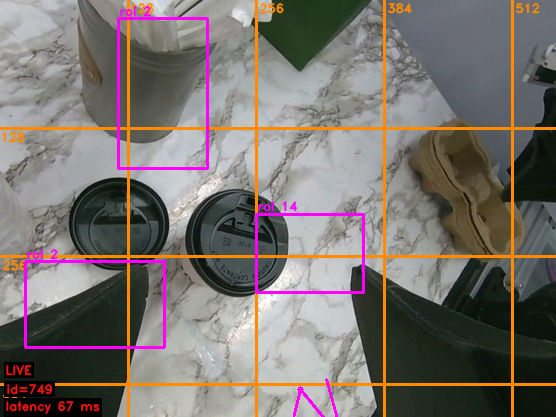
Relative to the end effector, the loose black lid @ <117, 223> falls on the left.
